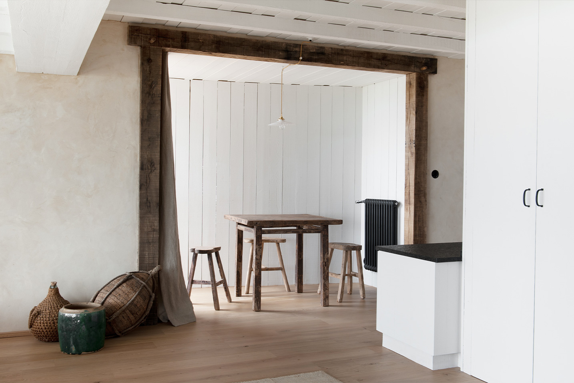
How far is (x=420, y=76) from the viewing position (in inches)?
206

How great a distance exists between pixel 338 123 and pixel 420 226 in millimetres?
1849

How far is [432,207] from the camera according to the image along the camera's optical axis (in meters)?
5.36

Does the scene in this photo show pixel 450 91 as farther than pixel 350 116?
No

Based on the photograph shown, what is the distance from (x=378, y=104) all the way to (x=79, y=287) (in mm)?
3953

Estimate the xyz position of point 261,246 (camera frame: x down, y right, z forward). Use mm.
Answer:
(542, -249, 4973)

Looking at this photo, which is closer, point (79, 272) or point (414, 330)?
point (414, 330)

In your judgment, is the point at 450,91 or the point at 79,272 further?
the point at 450,91

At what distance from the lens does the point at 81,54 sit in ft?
11.0

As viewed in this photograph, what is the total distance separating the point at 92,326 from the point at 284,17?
278 centimetres

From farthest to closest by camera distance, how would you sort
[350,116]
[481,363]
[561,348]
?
[350,116] → [481,363] → [561,348]

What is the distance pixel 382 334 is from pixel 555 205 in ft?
5.90

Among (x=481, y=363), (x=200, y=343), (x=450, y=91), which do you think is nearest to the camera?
(x=481, y=363)

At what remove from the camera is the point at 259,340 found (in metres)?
3.84

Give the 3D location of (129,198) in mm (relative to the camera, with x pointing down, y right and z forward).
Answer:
(58, -1300, 4207)

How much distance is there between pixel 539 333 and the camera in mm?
2689

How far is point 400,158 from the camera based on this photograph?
227 inches

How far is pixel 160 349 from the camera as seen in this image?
11.8 ft

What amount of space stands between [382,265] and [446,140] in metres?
2.28

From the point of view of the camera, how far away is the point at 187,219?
5918 mm

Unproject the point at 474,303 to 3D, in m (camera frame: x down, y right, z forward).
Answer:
(0.69, 1.15, 3.11)

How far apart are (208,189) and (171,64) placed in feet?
5.04

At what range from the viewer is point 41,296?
3977mm
